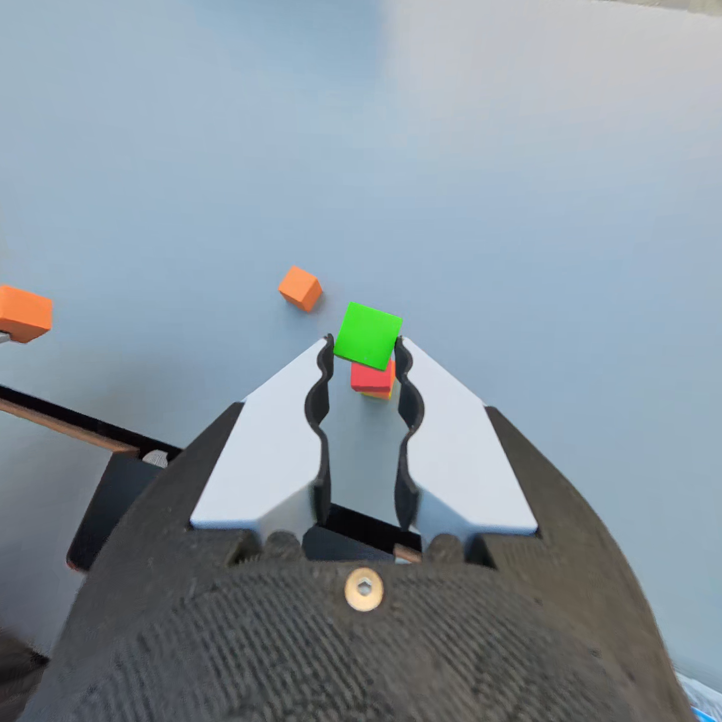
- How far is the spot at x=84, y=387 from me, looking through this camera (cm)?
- roughly 29.8 cm
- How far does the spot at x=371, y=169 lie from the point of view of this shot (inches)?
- roughly 12.9 in
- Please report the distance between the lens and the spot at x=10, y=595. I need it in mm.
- roughly 262 mm
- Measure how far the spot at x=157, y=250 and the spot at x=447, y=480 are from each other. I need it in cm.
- roughly 36.4 cm
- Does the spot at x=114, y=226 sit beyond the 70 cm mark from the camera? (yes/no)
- no
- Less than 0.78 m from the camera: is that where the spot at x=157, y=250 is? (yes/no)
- yes
